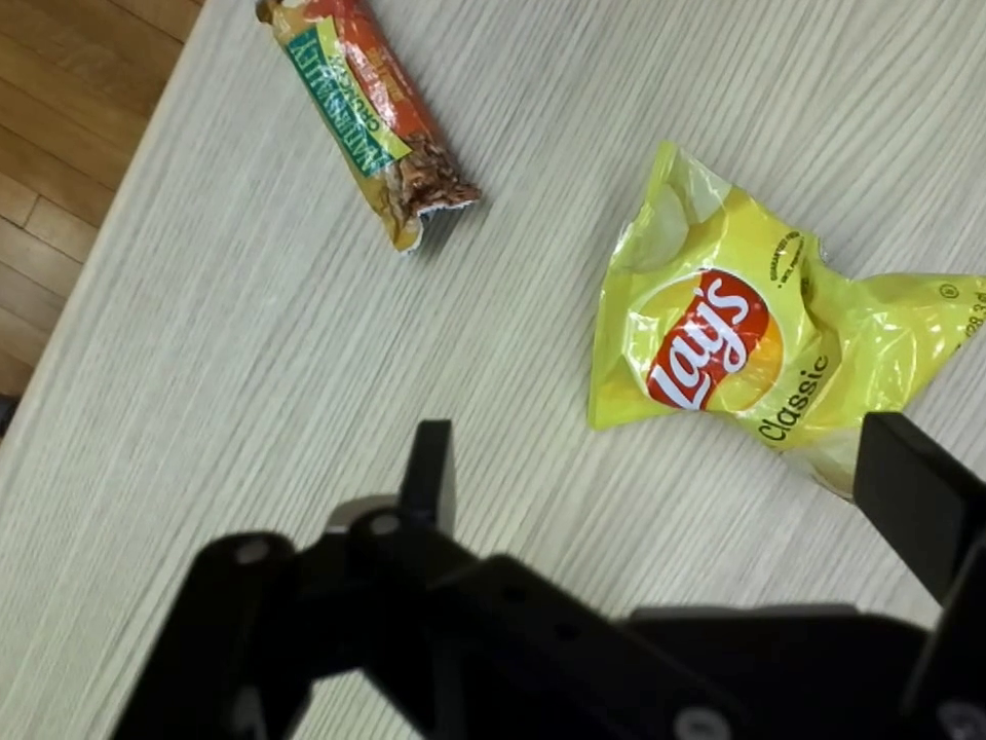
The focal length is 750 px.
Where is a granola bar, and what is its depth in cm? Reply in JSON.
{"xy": [365, 113], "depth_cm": 31.7}
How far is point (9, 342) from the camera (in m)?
1.153
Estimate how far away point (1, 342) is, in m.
1.153
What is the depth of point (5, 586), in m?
0.374
